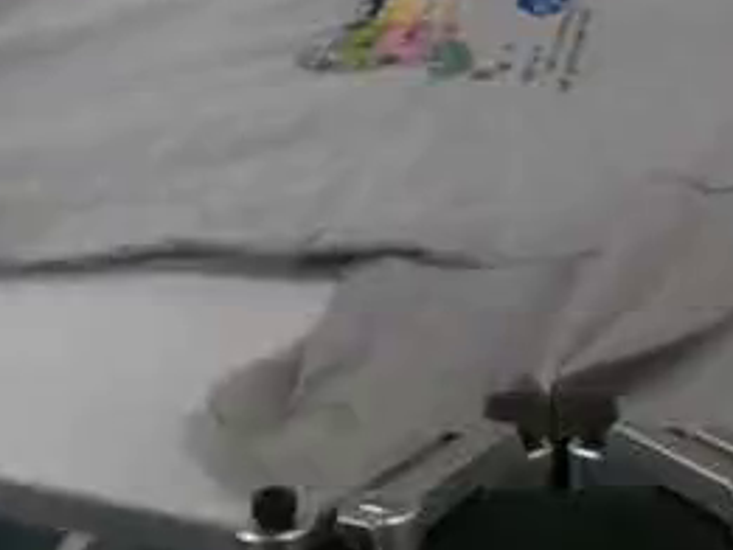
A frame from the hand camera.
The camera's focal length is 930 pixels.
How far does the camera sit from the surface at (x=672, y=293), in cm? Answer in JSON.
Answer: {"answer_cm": 30.7}
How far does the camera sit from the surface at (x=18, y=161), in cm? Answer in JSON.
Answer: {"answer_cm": 46.0}
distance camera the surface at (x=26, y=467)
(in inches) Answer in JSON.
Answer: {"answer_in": 12.5}
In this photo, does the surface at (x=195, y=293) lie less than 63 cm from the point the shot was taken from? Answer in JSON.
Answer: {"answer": true}
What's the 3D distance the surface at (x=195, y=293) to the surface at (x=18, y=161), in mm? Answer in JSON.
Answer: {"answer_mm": 144}
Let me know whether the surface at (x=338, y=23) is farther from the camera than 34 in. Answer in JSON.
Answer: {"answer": false}
